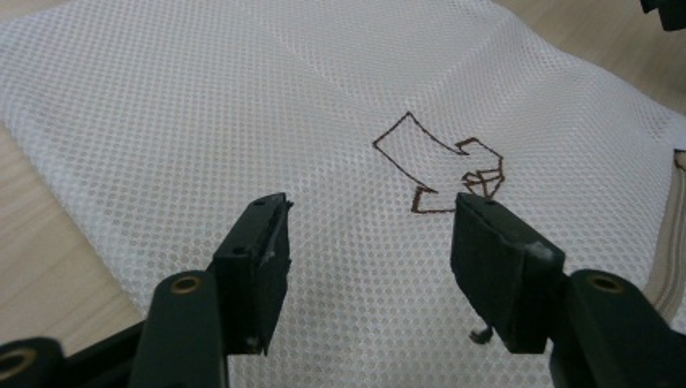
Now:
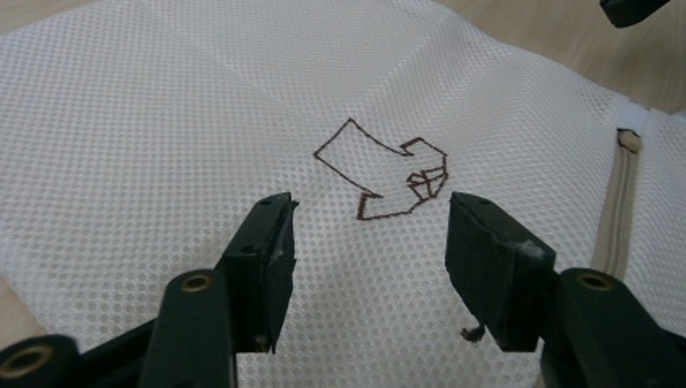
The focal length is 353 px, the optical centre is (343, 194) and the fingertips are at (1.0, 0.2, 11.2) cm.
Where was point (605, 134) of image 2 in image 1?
[663, 154]
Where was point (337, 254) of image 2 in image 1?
[390, 243]
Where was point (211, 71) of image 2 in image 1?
[273, 52]
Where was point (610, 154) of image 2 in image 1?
[668, 174]
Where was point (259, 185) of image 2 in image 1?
[318, 167]
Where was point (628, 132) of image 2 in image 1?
[684, 154]
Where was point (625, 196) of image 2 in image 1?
[683, 216]
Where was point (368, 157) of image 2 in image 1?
[423, 152]
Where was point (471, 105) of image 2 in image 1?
[528, 111]
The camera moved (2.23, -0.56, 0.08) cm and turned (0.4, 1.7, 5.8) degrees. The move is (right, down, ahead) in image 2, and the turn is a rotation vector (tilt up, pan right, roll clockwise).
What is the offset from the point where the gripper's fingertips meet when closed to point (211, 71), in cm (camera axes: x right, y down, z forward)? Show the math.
Same point in image 1: (273, 52)
Lens distortion: small
With the camera's turn undone = (273, 52) rotated by (-0.4, -1.7, -5.8) degrees = (248, 62)
Disparity in x = 248 - 211 = 37 px
Pixels from centre = 248 - 343 = -95 px
Depth = (focal length * move right - pixels from centre * move ahead) / disparity = (353 * 2.23 - (-95) * 0.08) / 37 = (787.19 - (-7.6)) / 37 = 794.79 / 37 = 21.5 cm
Right of the camera = (x - centre x) * depth / focal length = (211 - 343) * 21.5 / 353 = -8.0 cm
Down from the camera = (y - centre y) * depth / focal length = (71 - 194) * 21.5 / 353 = -7.5 cm
Offset = (right, down, depth) - fingertips = (-8.0, -7.5, 21.5) - (1.0, 0.2, 11.2) = (-9.0, -7.7, 10.3) cm
Would closing now pinch that exact spot? no
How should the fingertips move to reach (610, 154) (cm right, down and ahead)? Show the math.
Same point in image 1: (668, 174)
Lens distortion: small
With the camera's turn undone = (668, 174) rotated by (-0.4, -1.7, -5.8) degrees = (646, 146)
Disparity in x = 646 - 610 = 36 px
Pixels from centre = 646 - 343 = 303 px
Depth = (focal length * move right - pixels from centre * move ahead) / disparity = (353 * 2.23 - 303 * 0.08) / 36 = (787.19 - 24.24) / 36 = 762.95 / 36 = 21.2 cm
Right of the camera ≈ 16.3 cm
Down from the camera ≈ -2.4 cm
Offset = (right, down, depth) - fingertips = (16.3, -2.4, 21.2) - (1.0, 0.2, 11.2) = (15.3, -2.6, 10.0) cm
Would closing now pinch that exact spot? no
